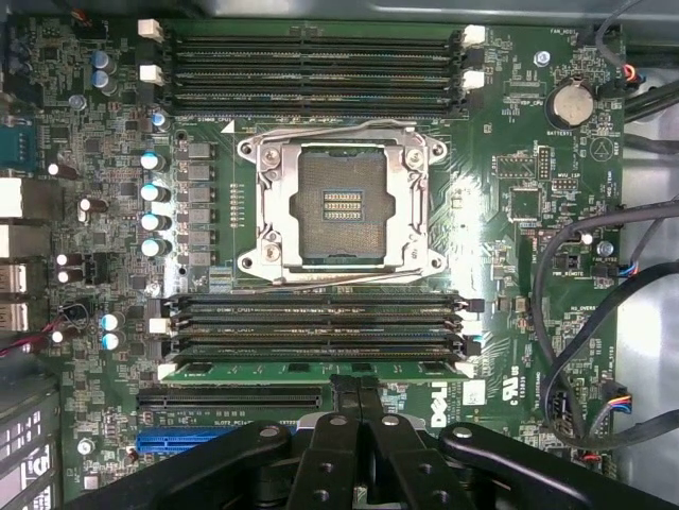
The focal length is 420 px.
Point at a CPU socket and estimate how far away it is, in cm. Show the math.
Position in the image: (343, 191)
Edges: (257, 201), (427, 201)
Size in pixels = 427 - 257 = 170 px
Physical size: about 8.3 cm
Depth = focal length * physical size / size in pixels = 420 * 8.3 / 170 = 20.5 cm
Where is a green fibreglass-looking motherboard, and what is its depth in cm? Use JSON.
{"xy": [241, 116], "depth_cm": 20.4}
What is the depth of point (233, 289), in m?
0.21
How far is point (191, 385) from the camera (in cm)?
21.1
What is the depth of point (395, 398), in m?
0.21
